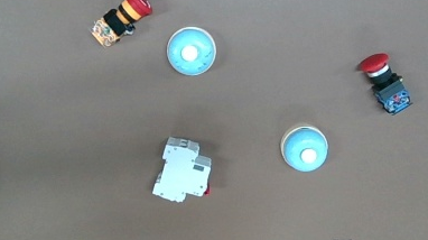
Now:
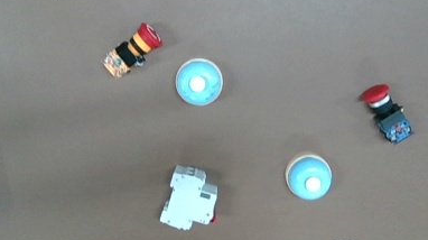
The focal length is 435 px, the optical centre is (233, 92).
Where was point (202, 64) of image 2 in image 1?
[194, 32]
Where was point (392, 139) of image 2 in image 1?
[390, 110]
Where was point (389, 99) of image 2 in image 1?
[388, 68]
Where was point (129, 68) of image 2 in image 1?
[118, 37]
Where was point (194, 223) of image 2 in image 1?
[187, 195]
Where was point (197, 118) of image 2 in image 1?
[190, 88]
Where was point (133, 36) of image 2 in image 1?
[122, 3]
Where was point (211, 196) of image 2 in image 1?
[204, 168]
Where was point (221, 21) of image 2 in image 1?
out of view
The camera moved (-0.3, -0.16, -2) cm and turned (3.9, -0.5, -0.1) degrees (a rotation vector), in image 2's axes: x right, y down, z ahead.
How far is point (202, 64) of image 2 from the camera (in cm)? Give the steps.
Match in image 1: (194, 32)
Lens distortion: small
Without the rotation = (194, 32) rotated by (-3.9, 0.5, 0.1) degrees = (198, 62)
Shift in x = 198 - 202 = -4 px, too small to triangulate
Depth ≈ 58.3 cm
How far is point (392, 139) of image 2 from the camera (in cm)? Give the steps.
Match in image 1: (390, 110)
Lens distortion: small
Without the rotation = (390, 110) rotated by (-3.9, 0.5, 0.1) degrees = (395, 140)
Shift in x = 395 - 392 = 3 px, too small to triangulate
Depth ≈ 59.2 cm
